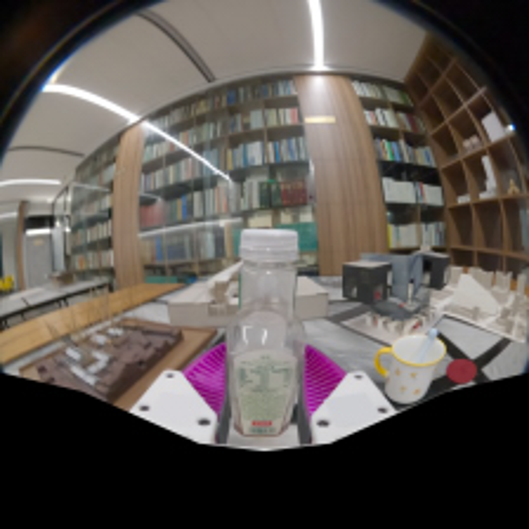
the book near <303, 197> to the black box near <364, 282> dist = 172 centimeters.
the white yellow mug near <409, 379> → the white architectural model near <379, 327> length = 31 centimeters.
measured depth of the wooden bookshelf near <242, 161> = 208 centimeters.
